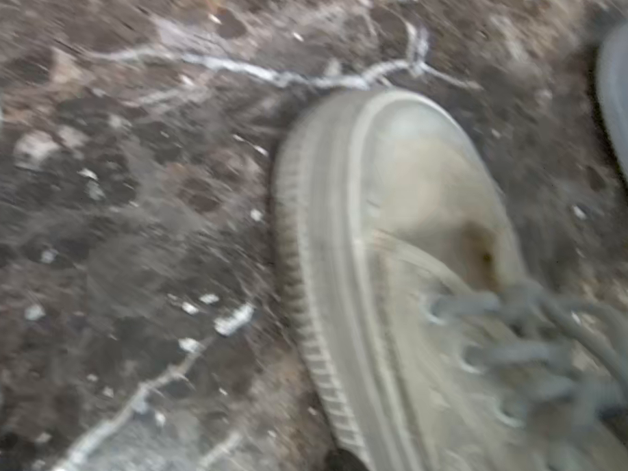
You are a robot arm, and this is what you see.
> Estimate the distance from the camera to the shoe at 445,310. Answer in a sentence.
The z-distance from the camera to the shoe at 445,310 is 6.7 inches.
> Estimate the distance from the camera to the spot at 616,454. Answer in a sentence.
The z-distance from the camera to the spot at 616,454 is 6.2 inches.
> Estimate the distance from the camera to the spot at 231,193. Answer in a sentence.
The z-distance from the camera to the spot at 231,193 is 7.9 inches.
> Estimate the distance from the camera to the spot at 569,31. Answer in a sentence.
The z-distance from the camera to the spot at 569,31 is 14.9 inches.
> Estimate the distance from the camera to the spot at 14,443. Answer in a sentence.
The z-distance from the camera to the spot at 14,443 is 5.3 inches.
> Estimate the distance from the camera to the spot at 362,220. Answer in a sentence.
The z-distance from the camera to the spot at 362,220 is 7.0 inches.
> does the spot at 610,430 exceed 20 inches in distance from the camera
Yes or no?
no
